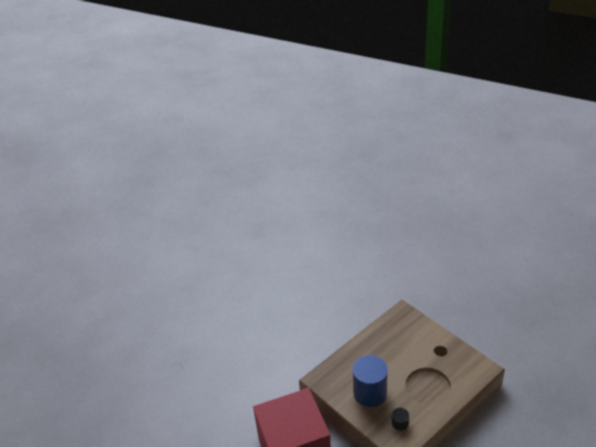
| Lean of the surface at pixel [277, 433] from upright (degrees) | 90 degrees |
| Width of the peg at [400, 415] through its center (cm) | 0.9 cm |
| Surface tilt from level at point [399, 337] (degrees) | 0 degrees |
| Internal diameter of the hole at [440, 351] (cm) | 0.7 cm |
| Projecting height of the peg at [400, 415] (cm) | 0.7 cm |
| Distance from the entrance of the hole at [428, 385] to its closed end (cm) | 0.3 cm |
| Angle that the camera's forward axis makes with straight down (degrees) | 49 degrees |
